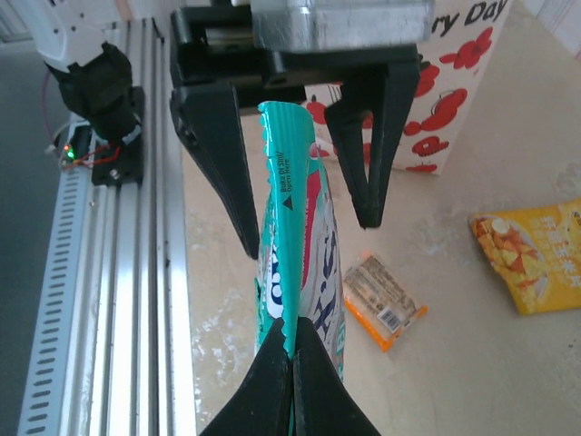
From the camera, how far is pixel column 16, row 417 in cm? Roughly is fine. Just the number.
36
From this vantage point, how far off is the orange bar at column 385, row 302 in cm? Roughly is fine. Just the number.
40
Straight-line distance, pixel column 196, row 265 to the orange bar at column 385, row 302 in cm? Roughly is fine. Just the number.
23
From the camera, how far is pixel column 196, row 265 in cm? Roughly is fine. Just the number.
44
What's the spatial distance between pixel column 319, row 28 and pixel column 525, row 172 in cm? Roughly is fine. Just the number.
53
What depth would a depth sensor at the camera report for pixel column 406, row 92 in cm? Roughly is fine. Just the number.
16
